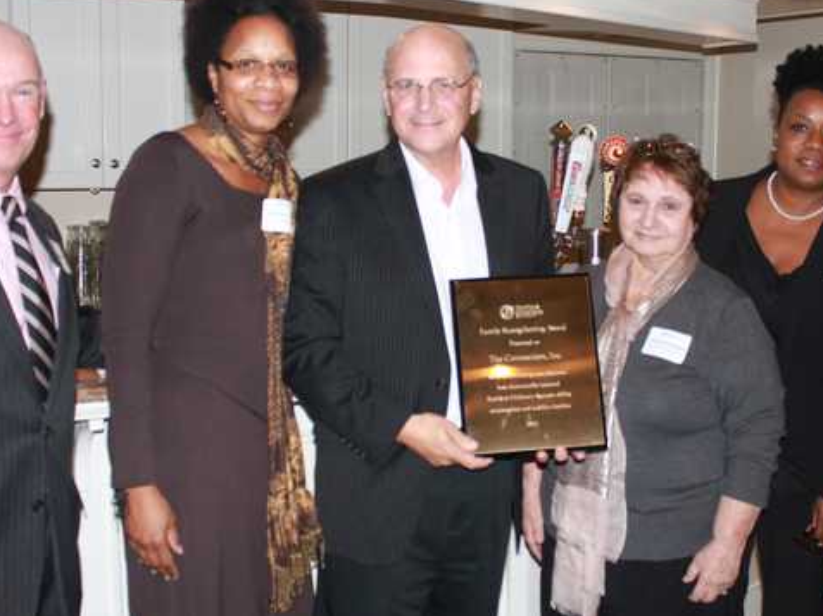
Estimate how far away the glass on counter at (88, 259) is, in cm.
469.5
